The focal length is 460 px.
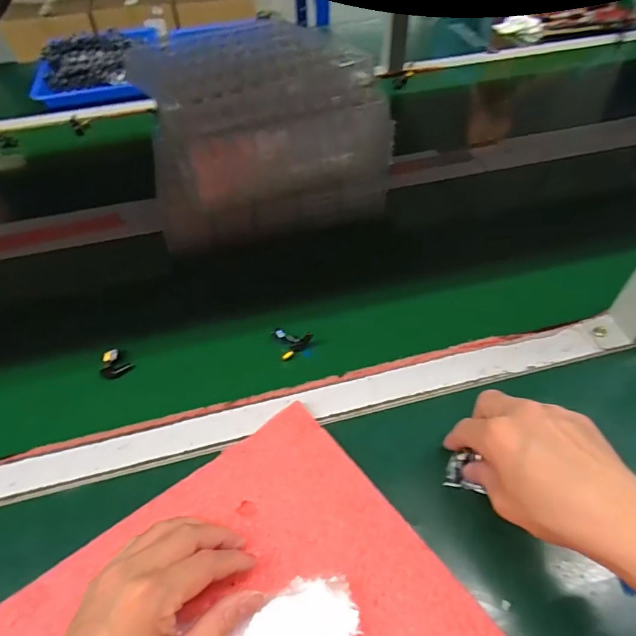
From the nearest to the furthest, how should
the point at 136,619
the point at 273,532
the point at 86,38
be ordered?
the point at 136,619 → the point at 273,532 → the point at 86,38

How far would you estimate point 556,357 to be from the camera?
0.473 m

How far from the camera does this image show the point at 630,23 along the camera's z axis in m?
1.006

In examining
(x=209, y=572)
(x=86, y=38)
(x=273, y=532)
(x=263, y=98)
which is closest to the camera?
(x=209, y=572)

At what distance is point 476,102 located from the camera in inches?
51.30

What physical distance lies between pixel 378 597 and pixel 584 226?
84.9 cm

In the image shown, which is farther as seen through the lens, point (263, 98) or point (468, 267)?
point (468, 267)

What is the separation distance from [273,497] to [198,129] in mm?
396

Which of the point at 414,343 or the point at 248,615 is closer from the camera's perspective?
the point at 248,615

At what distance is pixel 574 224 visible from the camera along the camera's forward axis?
924 millimetres

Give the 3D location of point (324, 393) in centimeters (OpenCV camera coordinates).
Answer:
(0.7, 7.5, 45.6)

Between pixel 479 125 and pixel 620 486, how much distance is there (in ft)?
4.371

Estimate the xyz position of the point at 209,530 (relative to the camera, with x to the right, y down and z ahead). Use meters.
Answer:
(-0.079, 0.154, 0.333)

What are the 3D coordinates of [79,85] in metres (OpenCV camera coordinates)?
(-0.479, -0.467, 0.922)

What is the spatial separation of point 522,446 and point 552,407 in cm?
4.6

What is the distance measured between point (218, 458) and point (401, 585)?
18.1 centimetres

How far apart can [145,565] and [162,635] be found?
0.134ft

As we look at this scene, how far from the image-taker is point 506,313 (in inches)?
20.89

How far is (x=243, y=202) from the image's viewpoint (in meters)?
0.553

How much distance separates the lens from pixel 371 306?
0.560 metres

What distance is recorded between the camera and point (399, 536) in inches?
14.20

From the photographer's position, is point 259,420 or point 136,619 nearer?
point 136,619

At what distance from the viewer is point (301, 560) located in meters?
0.351
